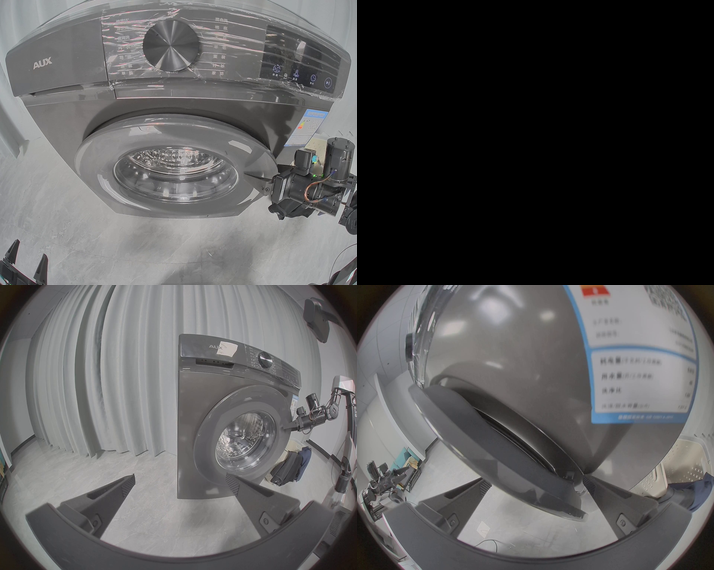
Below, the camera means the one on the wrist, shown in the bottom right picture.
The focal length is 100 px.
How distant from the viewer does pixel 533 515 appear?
442 mm

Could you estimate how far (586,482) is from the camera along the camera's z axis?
0.291 feet

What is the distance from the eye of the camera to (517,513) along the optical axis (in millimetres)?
476

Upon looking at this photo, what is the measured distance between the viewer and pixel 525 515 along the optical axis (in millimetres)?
454

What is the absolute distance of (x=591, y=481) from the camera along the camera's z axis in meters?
0.081

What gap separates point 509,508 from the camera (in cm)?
51.4

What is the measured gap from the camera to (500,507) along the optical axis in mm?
530
